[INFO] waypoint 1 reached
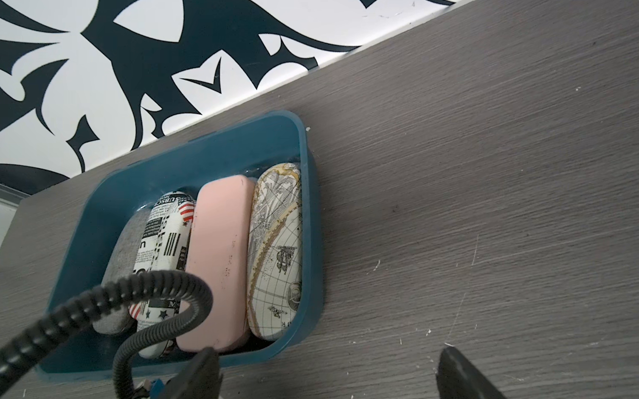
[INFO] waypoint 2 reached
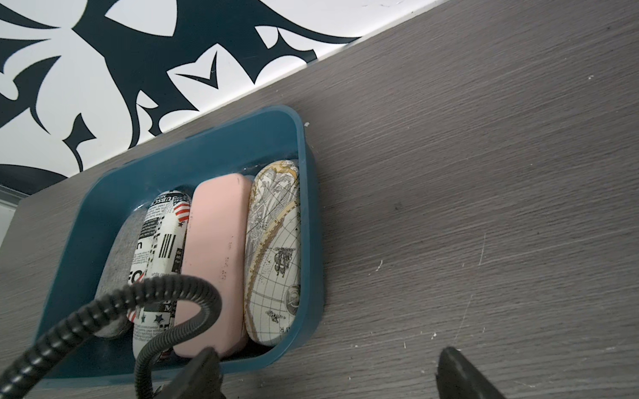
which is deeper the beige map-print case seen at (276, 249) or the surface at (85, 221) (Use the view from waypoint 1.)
I think the surface at (85, 221).

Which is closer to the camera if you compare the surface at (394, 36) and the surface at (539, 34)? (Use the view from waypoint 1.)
The surface at (539, 34), it seems.

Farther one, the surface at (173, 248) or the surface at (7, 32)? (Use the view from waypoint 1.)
The surface at (7, 32).

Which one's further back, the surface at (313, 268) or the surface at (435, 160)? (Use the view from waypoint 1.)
The farther one is the surface at (435, 160).

